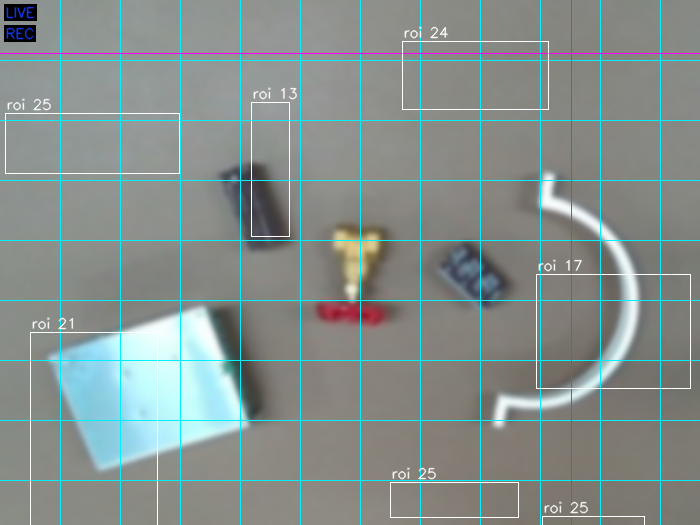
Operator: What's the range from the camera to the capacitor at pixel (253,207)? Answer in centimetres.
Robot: About 61.6cm.
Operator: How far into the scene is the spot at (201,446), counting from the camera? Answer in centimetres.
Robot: About 67.0cm.
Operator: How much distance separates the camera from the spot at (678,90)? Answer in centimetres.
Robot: About 58.5cm.
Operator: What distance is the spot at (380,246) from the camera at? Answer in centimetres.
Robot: About 62.9cm.
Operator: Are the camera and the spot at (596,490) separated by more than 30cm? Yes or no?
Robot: Yes.
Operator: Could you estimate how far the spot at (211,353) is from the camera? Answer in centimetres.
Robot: About 62.0cm.
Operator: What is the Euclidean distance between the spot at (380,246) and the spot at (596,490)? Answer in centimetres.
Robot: About 26.6cm.
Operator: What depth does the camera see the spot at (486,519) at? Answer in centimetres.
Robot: About 64.7cm.
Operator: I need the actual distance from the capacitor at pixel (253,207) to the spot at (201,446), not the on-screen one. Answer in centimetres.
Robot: About 20.5cm.
